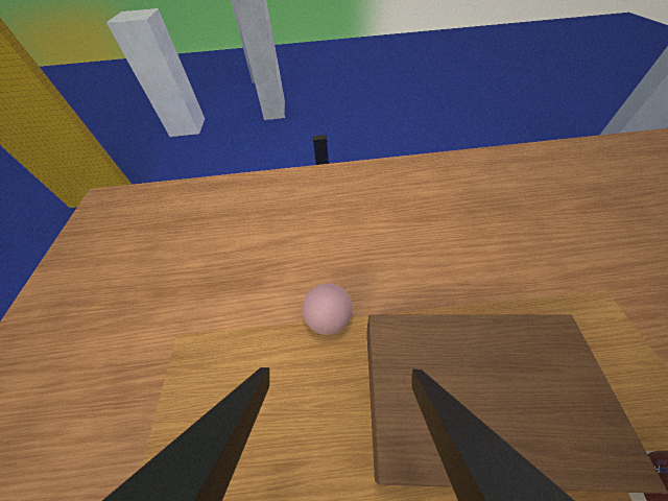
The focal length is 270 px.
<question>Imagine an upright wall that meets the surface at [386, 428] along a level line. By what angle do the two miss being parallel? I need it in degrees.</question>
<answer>Approximately 90°</answer>
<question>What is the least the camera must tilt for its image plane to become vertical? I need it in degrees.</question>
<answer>Approximately 52°</answer>
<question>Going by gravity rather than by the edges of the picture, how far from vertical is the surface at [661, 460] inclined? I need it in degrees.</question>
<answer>Approximately 0°</answer>
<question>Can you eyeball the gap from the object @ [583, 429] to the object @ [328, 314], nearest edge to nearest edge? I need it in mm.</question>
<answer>Approximately 19 millimeters</answer>
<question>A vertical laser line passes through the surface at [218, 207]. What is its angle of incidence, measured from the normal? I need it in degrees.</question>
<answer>Approximately 0°</answer>
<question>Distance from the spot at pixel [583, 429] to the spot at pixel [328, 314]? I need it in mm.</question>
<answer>Approximately 225 millimeters</answer>
